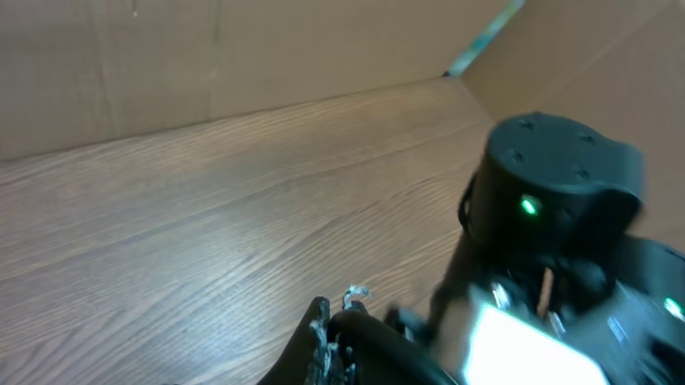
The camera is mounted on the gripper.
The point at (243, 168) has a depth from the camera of 0.605 m.
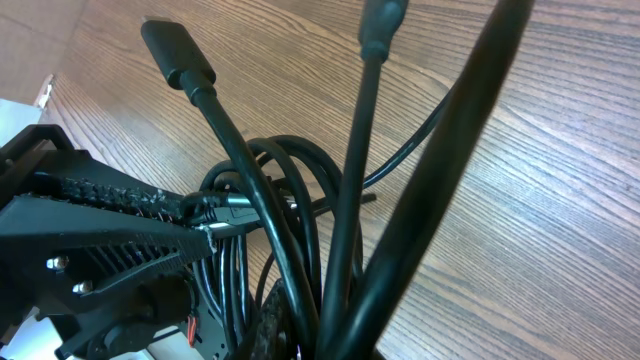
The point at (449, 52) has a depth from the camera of 0.336 m.
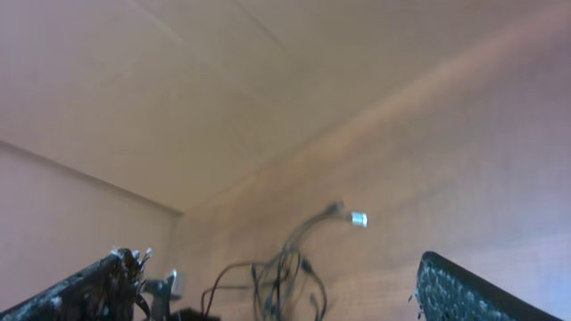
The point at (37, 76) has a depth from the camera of 0.648 m.
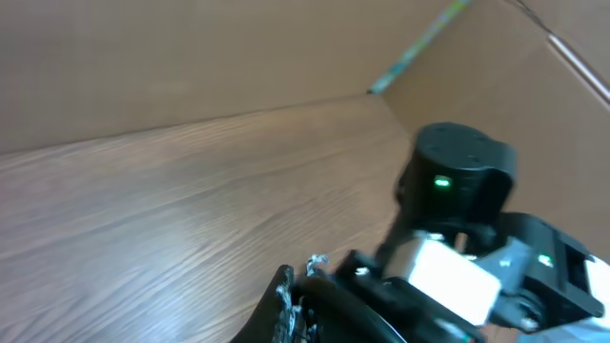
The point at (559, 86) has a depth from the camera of 0.730 m.
